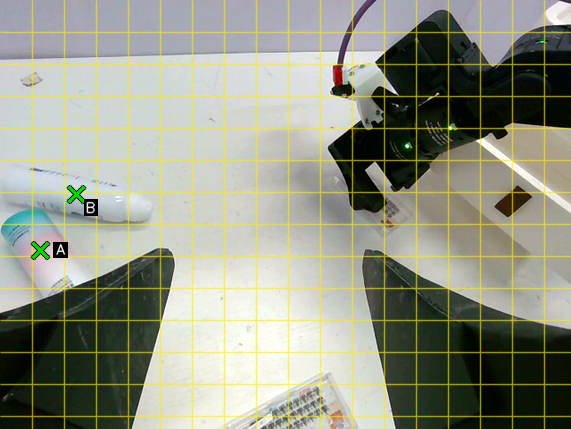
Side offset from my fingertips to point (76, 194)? 22.3 centimeters left
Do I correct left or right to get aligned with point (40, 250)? left
